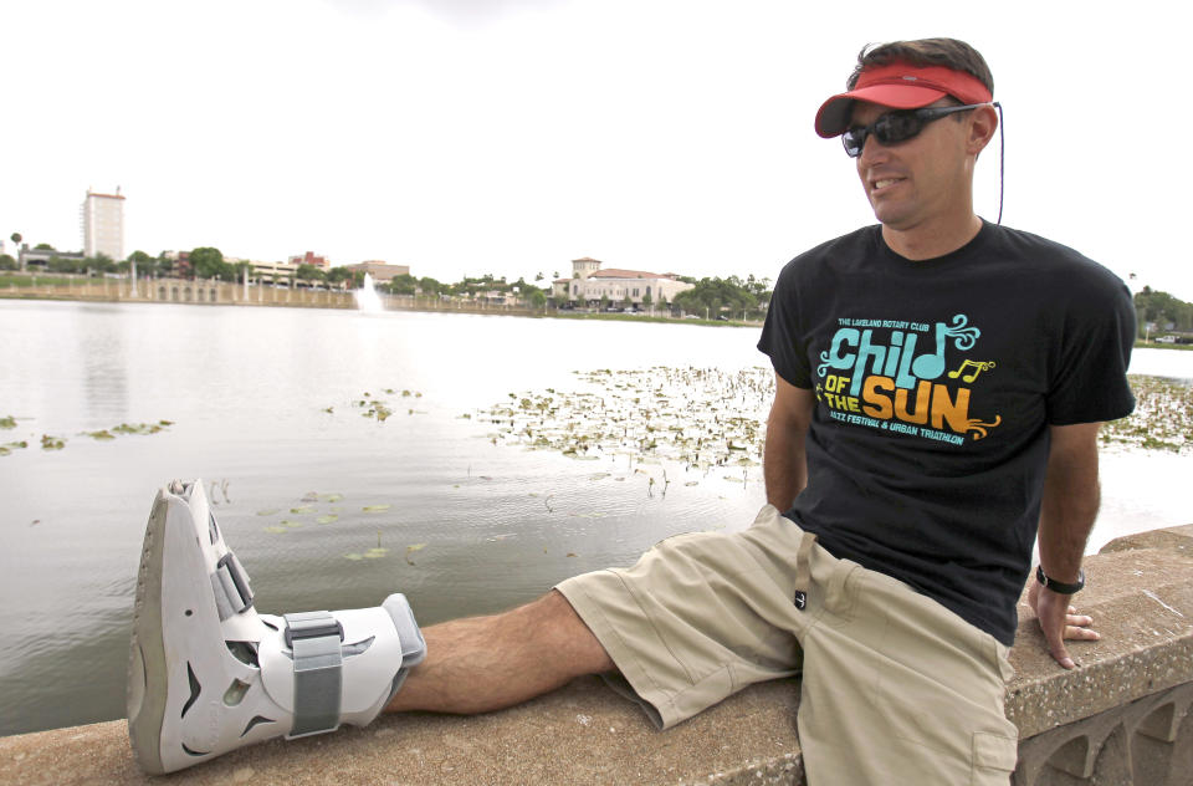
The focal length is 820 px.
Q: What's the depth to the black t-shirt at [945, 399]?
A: 104.9 cm.
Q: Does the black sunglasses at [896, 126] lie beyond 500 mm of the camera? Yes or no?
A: Yes.
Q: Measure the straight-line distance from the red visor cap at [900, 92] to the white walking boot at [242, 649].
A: 102.6 cm.
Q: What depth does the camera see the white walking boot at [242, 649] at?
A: 86.7 cm.
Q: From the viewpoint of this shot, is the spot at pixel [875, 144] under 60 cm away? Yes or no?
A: No.
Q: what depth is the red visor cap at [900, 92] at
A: 105.3 cm.
